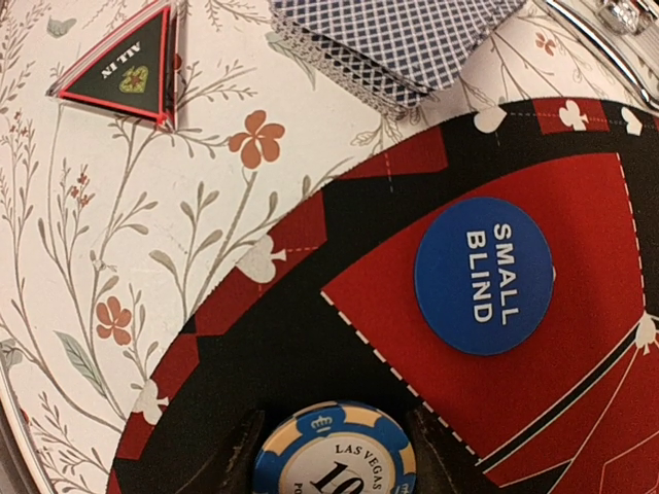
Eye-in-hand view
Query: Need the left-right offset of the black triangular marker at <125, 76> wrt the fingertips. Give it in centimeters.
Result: Left: 8cm
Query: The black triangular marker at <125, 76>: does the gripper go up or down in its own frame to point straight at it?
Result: Up
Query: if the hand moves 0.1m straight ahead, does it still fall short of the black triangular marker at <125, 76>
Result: No
